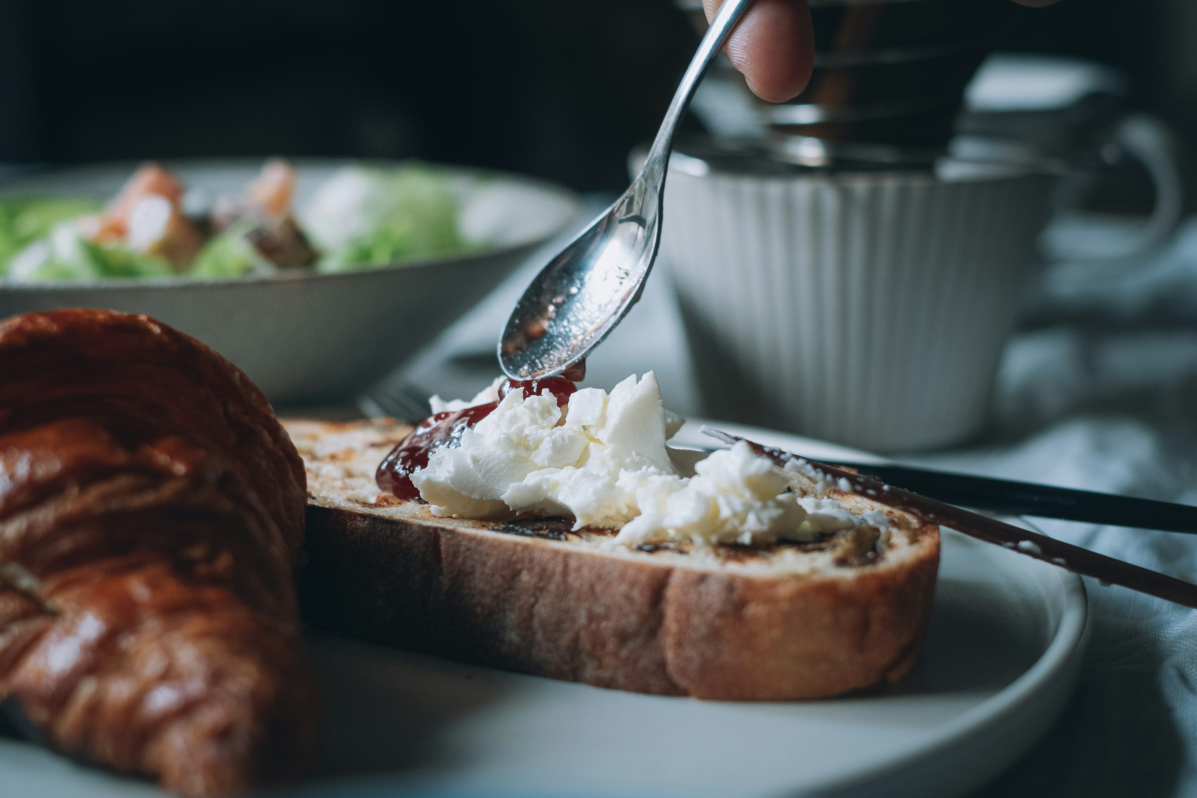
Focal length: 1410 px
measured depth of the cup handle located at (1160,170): 15.2 in
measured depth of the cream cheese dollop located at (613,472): 9.1 in
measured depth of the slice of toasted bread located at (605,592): 8.8 in
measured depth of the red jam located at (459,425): 9.7 in
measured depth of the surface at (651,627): 8.6 in
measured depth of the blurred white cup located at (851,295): 12.6 in
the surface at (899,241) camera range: 12.4 in
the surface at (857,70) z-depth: 12.9 in
